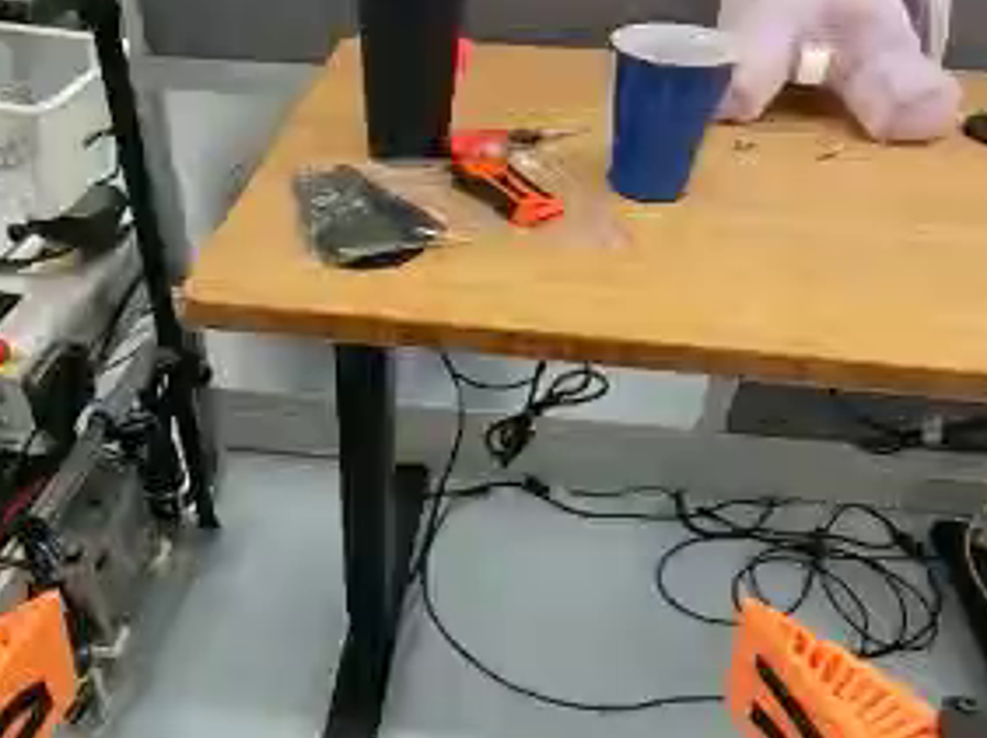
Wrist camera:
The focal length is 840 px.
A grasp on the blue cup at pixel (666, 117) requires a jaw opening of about 75 mm.
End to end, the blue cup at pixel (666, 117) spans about 131 mm.
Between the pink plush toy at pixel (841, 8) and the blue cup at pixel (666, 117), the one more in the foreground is the blue cup.
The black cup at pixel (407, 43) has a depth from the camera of 677 mm.
